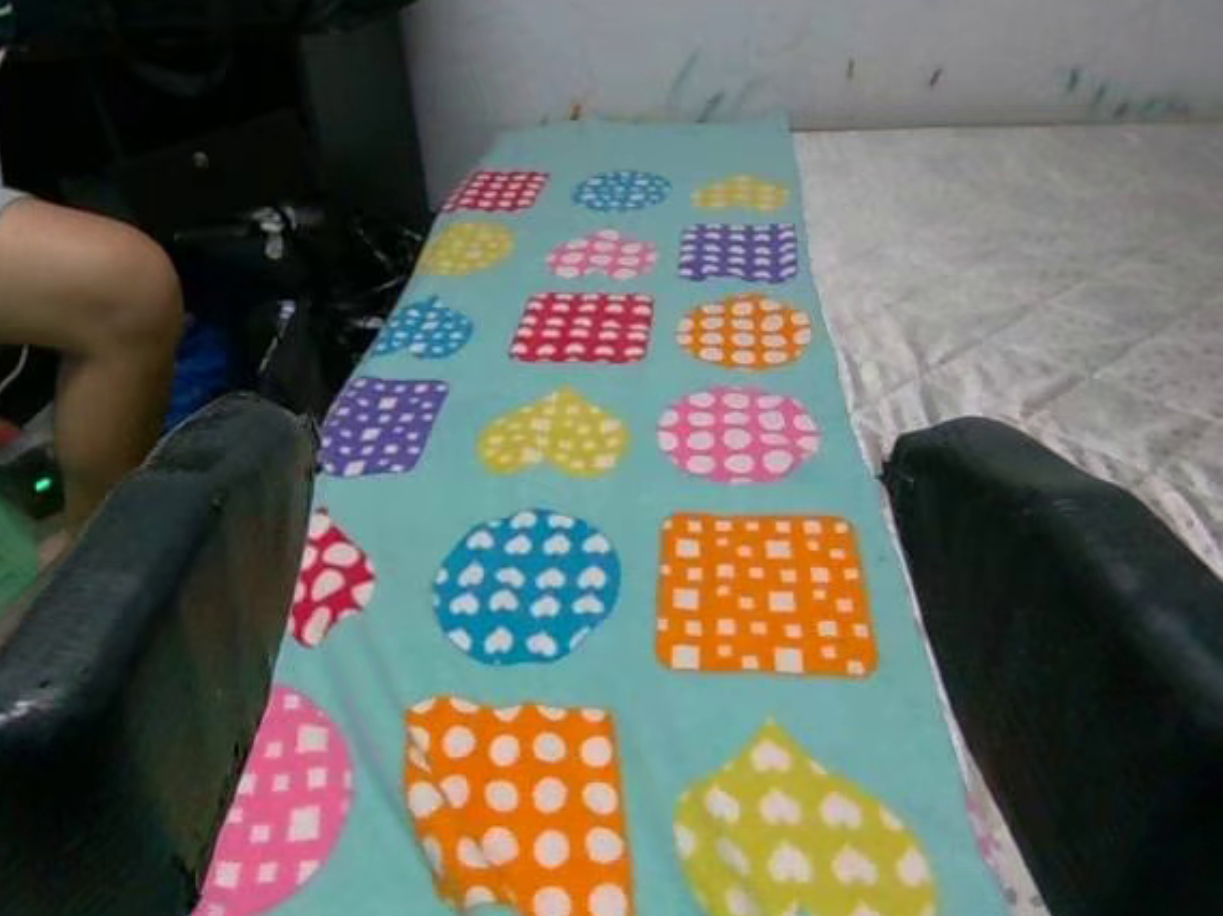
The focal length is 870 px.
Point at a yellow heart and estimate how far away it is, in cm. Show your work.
Pixel: (566, 433)
Edge pixels: (485, 430), (629, 434)
Size in pixels = √((629 - 485)² + (434 - 430)²) = 144 px
Physical size ≈ 12.2 cm
Depth = focal length · physical size / size in pixels = 870 · 12.2 / 144 = 73.7 cm
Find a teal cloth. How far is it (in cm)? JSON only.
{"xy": [875, 730], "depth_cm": 48.6}
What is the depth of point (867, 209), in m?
1.040
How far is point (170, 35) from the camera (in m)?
0.996
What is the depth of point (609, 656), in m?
0.542
